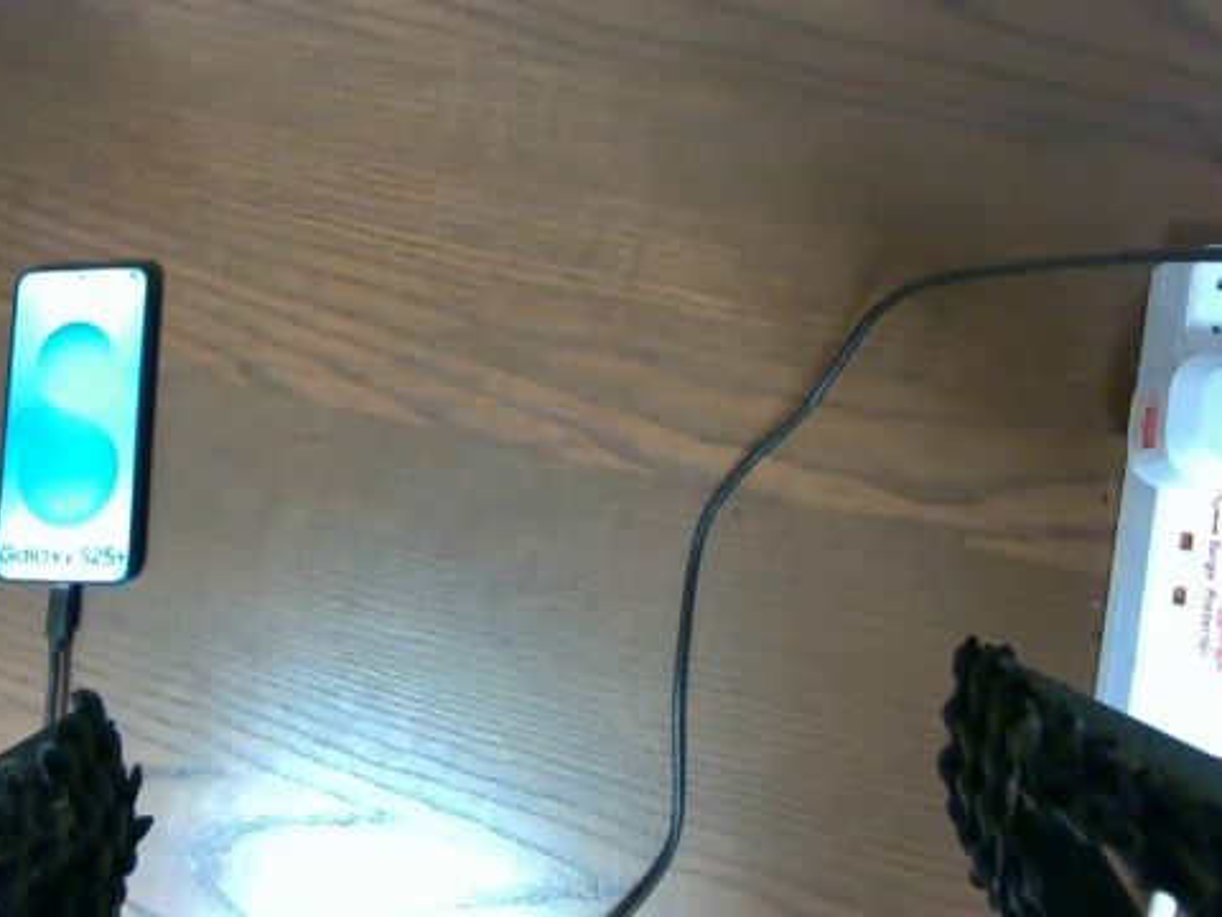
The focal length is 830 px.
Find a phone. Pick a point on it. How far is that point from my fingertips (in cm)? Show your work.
Where the fingertips would meet: at (506, 758), depth ≈ 9.5 cm
Phone: at (85, 345), depth ≈ 41.0 cm
Forward = object depth - fingertip depth = 41.0 - 9.5 = 31.5 cm
Right of the fingertips ≈ -21.1 cm
Down from the fingertips ≈ -8.9 cm
Distance = sqrt(forward^2 + right^2 + down^2) = sqrt(31.5^2 + (-21.1)^2 + (-8.9)^2) = 38.9 cm
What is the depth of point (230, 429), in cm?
40.3
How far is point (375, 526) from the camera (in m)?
0.390
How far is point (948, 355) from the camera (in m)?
0.370
